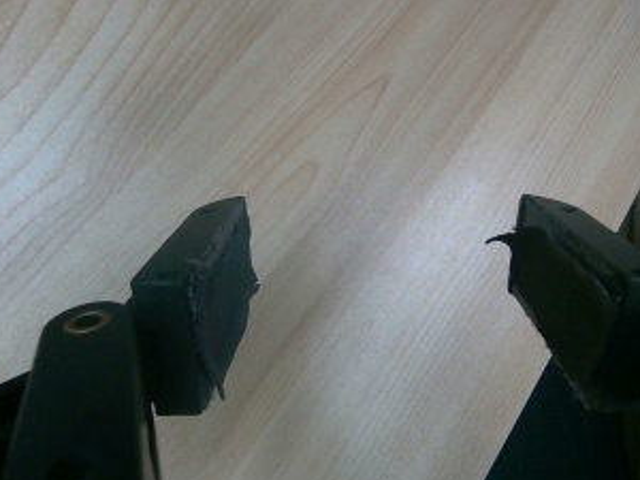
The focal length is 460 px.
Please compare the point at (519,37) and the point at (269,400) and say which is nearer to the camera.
point at (269,400)
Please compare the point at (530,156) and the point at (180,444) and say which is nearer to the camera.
point at (180,444)
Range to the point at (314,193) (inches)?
7.0
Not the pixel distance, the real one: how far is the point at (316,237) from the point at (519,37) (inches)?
5.2
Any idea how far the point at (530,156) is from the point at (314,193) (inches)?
3.9
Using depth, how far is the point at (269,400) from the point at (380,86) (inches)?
5.1
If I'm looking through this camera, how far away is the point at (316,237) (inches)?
7.0
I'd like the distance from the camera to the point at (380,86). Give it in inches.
7.4
